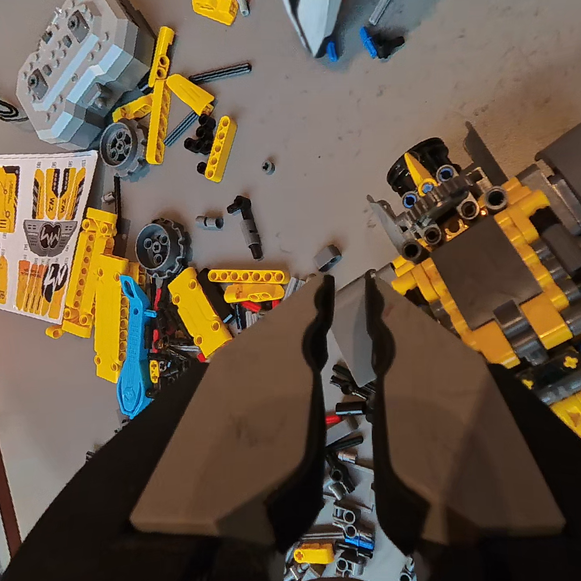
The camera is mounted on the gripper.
1. Report the depth value at the yellow-and-grey brick vehicle located at (535,307). Give it in inches.
Around 4.6 inches
2. At what distance from the camera does the spot at (54,70) appear (inches)?
Around 12.7 inches
3. Along the viewing direction, how far away is the spot at (576,442) (inches)?
Around 2.7 inches
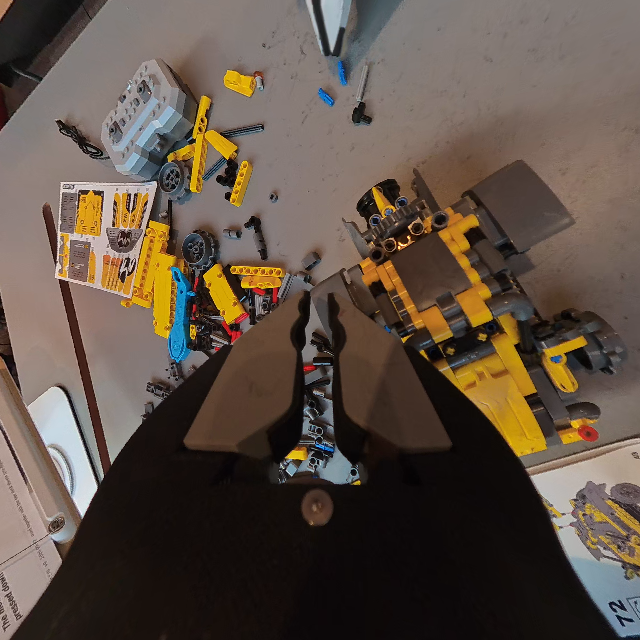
4. Report the depth value at the grey battery box located at (145,114). Give it in inches.
Around 9.8 inches
5. At what distance from the camera does the sticker sheet located at (103,235) appear (inches)?
Around 13.0 inches
6. Along the viewing direction, how far away is the open instruction booklet located at (595,512) (inches)?
Around 6.6 inches
